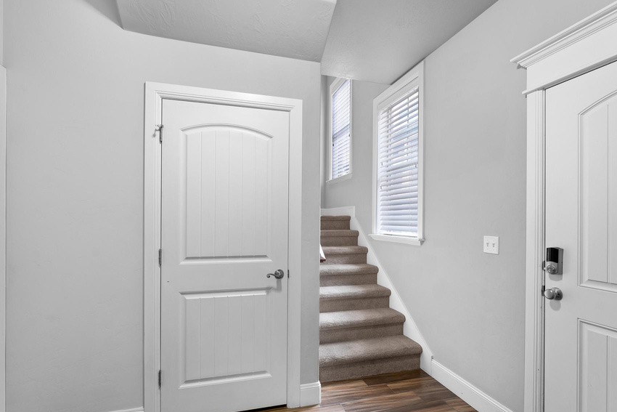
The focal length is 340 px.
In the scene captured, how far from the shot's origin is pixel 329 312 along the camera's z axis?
10.0 feet

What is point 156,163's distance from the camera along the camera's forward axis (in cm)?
199

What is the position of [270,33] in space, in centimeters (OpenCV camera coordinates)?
(-23, -105, 211)

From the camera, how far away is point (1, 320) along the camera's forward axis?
174 cm

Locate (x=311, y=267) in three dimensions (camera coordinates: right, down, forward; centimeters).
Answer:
(2, 43, 229)

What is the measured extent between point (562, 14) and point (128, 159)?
7.99ft

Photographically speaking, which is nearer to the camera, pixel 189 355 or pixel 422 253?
pixel 189 355

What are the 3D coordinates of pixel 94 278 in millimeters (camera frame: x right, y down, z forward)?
(-1210, 412, 1885)

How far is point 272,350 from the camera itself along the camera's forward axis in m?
2.17

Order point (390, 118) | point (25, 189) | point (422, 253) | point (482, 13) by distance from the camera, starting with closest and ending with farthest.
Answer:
1. point (25, 189)
2. point (482, 13)
3. point (422, 253)
4. point (390, 118)

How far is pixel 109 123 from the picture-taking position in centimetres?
195

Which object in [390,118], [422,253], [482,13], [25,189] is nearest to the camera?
[25,189]

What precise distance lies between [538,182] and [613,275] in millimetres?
548

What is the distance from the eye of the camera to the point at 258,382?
213cm

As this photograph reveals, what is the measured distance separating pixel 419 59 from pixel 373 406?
2.72 metres

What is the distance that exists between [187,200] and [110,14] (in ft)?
3.70

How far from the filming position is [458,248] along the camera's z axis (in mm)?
2415

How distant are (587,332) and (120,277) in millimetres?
2425

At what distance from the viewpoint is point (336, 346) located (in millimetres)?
2741

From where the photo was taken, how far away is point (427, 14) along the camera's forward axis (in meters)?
2.30

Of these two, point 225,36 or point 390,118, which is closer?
point 225,36

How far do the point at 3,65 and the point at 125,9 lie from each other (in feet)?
2.29

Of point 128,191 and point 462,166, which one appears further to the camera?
point 462,166
